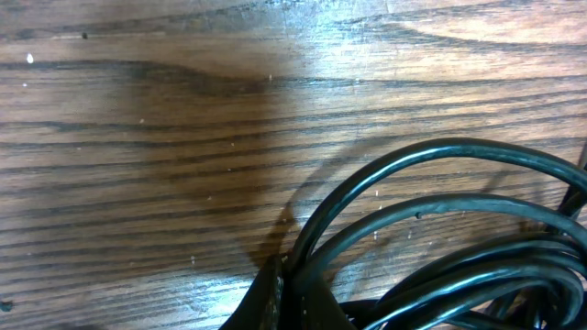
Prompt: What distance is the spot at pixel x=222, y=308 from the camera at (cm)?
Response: 9.7 cm.

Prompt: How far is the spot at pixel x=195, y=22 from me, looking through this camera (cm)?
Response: Depth: 7.1 cm.

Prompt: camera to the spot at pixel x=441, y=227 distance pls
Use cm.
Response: Its depth is about 10.3 cm.

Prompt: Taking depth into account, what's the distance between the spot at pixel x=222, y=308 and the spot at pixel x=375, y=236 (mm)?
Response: My estimate is 56 mm.

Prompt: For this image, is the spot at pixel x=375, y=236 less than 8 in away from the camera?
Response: yes

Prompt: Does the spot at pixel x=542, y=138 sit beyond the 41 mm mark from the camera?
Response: yes

